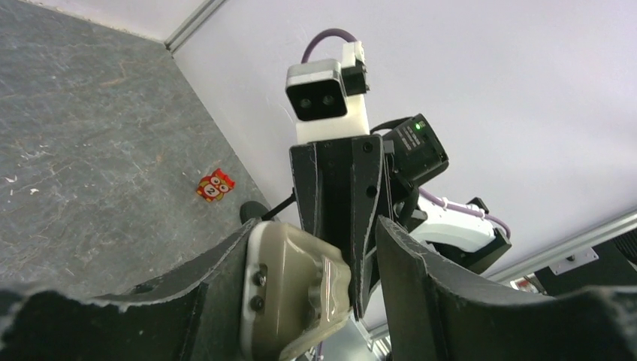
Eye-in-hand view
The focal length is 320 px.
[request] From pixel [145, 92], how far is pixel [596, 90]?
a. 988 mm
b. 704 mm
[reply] a
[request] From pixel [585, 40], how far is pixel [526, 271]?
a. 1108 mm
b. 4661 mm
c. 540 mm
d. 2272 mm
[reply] c
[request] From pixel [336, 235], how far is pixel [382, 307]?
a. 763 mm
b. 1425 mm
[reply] a
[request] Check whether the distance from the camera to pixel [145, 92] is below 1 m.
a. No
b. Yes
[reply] b
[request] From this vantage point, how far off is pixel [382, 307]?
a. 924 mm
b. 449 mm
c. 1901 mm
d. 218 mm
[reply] a
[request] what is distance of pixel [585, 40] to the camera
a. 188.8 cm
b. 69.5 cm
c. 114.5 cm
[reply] b
